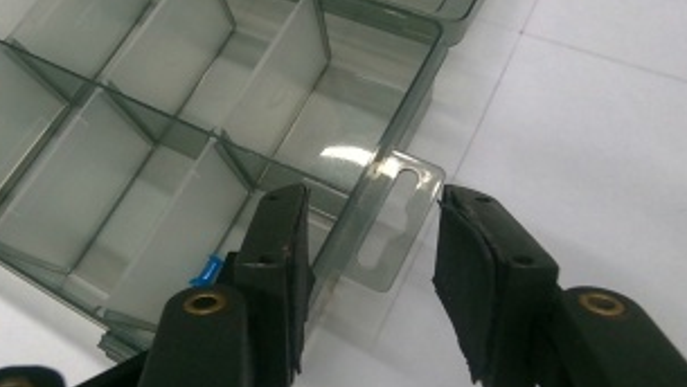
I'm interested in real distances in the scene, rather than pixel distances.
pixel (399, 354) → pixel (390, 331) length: 0.008m
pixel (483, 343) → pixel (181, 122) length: 0.118m
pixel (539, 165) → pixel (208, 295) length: 0.147m
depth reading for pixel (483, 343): 0.075m
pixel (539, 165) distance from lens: 0.181m
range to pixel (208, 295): 0.069m
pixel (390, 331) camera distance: 0.164m
